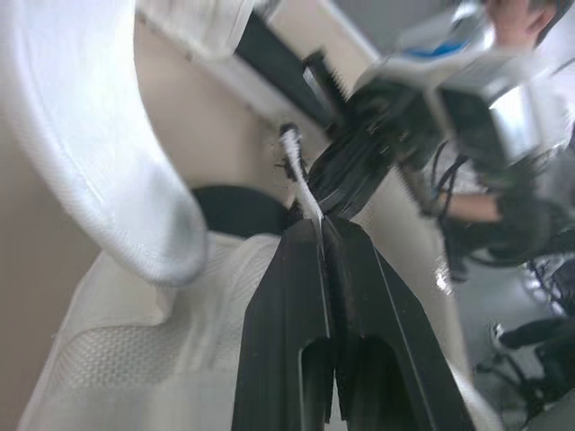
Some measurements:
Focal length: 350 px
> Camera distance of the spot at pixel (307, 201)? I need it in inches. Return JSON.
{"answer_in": 4}
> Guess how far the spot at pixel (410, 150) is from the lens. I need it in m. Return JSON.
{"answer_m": 0.20}
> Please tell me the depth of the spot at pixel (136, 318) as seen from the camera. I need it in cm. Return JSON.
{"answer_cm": 10}
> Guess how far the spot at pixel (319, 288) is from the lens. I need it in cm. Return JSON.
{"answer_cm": 7}
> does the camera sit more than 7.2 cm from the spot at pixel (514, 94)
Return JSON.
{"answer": true}
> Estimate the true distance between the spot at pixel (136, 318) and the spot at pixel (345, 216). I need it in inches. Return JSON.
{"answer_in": 5}
